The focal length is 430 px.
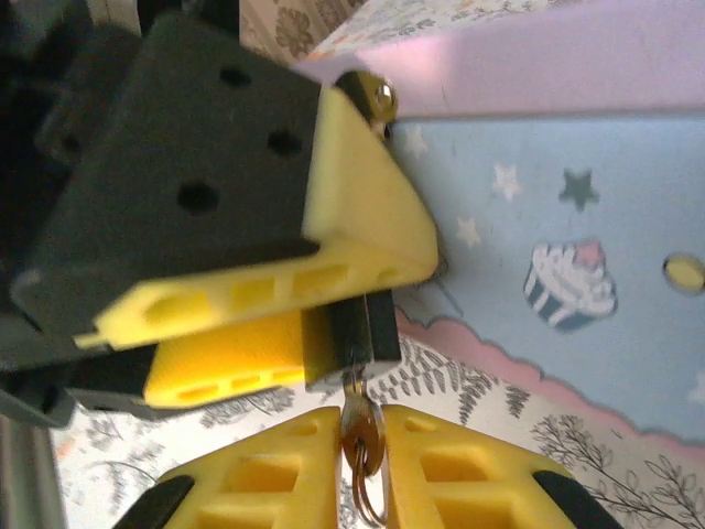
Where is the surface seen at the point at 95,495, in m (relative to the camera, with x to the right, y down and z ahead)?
(-0.141, 0.126, 0.231)

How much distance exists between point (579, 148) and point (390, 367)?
52mm

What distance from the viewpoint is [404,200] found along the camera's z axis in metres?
0.08

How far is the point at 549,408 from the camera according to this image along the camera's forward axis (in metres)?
0.15

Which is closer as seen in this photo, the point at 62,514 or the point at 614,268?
the point at 614,268

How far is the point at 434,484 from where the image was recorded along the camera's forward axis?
6.2 centimetres

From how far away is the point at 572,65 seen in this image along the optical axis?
0.06 meters

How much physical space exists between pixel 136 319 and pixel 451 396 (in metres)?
0.14

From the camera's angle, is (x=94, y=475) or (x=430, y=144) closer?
(x=430, y=144)

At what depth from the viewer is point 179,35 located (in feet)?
0.24

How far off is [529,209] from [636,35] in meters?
0.03

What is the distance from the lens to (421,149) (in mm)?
85

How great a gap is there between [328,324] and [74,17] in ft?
0.25

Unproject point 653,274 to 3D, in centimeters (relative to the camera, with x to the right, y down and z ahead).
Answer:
(4.4, 0.2, 6.2)

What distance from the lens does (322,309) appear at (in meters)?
0.10

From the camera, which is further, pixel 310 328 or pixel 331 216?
pixel 310 328

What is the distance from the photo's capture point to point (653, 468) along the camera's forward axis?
4.89 inches

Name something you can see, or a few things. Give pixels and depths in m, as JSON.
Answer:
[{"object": "pastel tin box", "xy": [551, 220], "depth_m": 0.071}, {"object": "padlock", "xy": [350, 336], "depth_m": 0.086}, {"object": "key", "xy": [357, 399], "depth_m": 0.088}]
